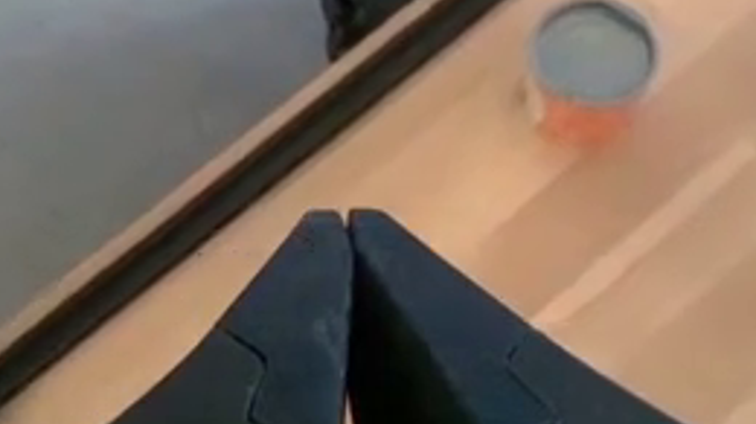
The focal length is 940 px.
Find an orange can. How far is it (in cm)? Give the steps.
Position in the image: (597, 45)
Edge pixels: (530, 71), (655, 71)
Size in pixels = 655 - 530 = 125 px
Physical size: about 6.3 cm
Distance from the camera = focal length * physical size / size in pixels = 940 * 6.3 / 125 = 47.4 cm
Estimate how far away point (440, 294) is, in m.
0.081
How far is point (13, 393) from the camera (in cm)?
53.0
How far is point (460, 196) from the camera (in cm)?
53.1
